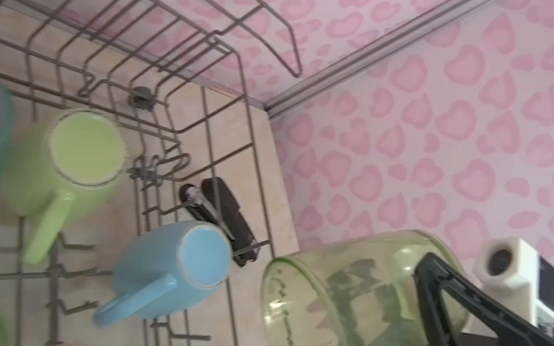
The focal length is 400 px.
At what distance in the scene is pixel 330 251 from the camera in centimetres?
19.1

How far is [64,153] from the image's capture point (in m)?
0.300

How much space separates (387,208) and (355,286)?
624 mm

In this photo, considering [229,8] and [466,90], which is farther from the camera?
[466,90]

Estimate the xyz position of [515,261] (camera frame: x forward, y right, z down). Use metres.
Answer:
(0.245, 0.156, 0.054)

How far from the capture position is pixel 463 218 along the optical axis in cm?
69.2

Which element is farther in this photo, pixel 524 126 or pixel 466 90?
pixel 466 90

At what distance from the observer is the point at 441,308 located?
6.93 inches

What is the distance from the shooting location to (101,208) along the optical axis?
1.562 ft

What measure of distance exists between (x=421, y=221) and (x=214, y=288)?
493 mm

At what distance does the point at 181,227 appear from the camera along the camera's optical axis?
0.373 metres

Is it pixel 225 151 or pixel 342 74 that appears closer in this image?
pixel 225 151

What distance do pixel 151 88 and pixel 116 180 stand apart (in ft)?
1.052

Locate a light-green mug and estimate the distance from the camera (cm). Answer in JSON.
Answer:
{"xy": [70, 163], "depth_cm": 30.2}

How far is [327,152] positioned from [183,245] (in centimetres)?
54.1

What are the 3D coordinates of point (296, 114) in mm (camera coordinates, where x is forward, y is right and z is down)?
(903, 47, -126)

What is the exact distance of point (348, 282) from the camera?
0.175 metres

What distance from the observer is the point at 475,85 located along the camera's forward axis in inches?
27.35
